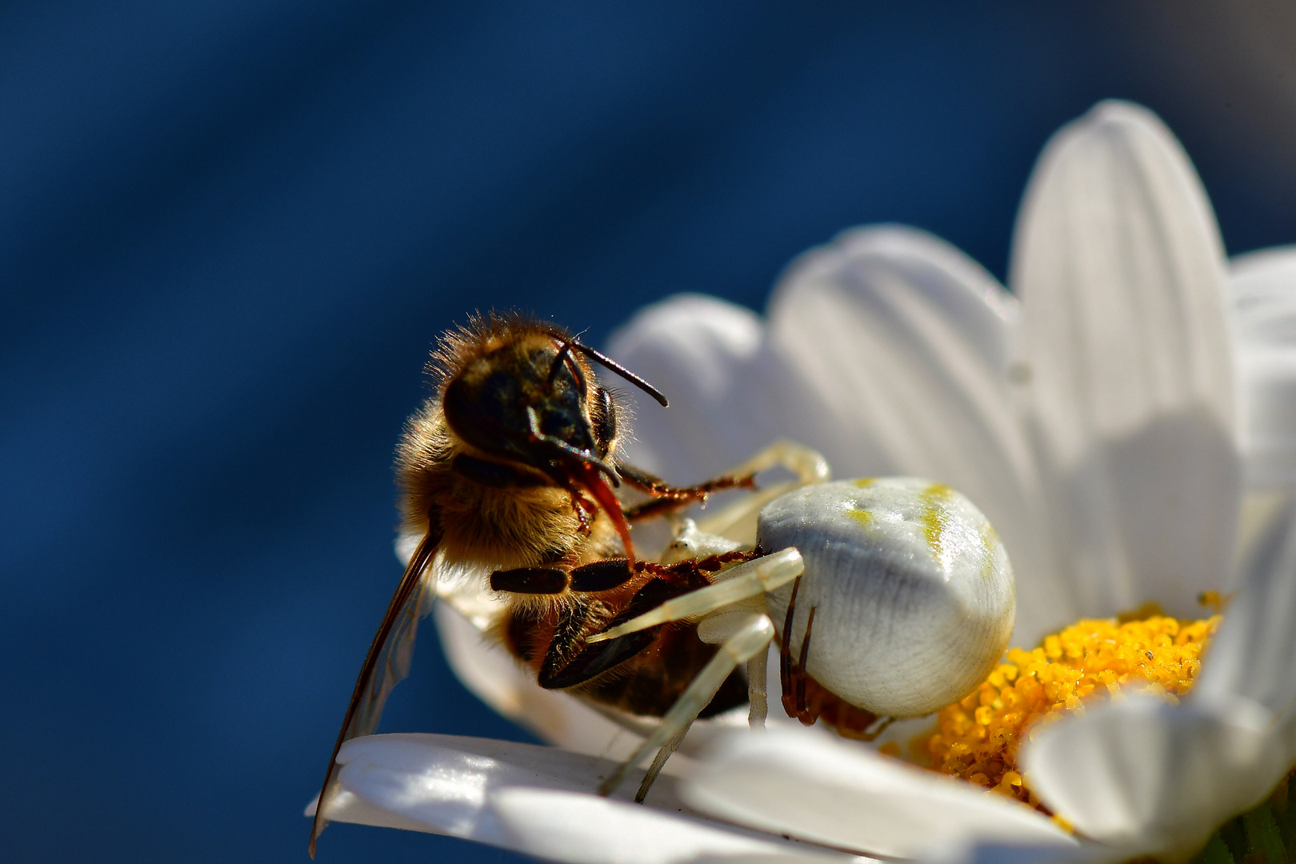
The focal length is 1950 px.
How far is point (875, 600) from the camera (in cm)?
3.8
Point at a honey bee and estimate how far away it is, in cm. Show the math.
Position in the image: (539, 527)
Edges: (481, 318), (648, 780)
Size in pixels = √((648 − 481)² + (780 − 318)²) = 491 px
Actual size ≈ 1.0 cm
Depth = focal length × actual size ÷ size in pixels = 1950 × 1.0 ÷ 491 = 4.0 cm
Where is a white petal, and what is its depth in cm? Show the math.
Position in the image: (1130, 363)
Edges: (1103, 102), (1158, 600)
Size in pixels = √((1158 − 1103)² + (600 − 102)²) = 501 px
Actual size ≈ 1.2 cm
Depth = focal length × actual size ÷ size in pixels = 1950 × 1.2 ÷ 501 = 4.7 cm
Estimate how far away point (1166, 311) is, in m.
0.05
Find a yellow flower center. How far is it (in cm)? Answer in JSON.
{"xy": [1060, 690], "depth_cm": 4.2}
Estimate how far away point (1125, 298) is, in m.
0.05
